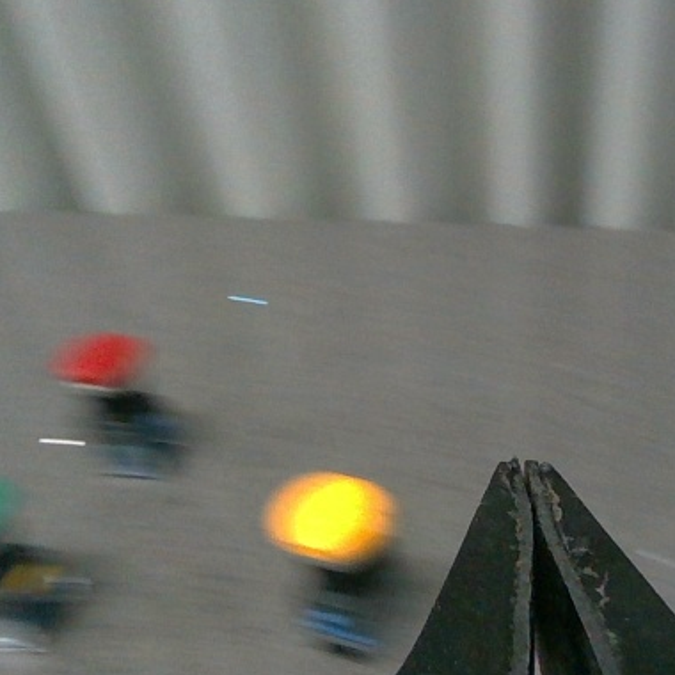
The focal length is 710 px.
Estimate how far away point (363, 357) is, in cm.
48.1
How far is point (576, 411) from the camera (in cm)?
42.3
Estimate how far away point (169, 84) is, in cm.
61.8
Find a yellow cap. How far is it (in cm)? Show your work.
Position in the image: (331, 519)
Edges: (319, 563), (339, 474)
Apparent size = sqrt((339 - 319)^2 + (563 - 474)^2) = 91 px
Actual size: about 3.6 cm
Distance from the camera = focal length * actual size / apparent size = 710 * 3.6 / 91 = 28.1 cm
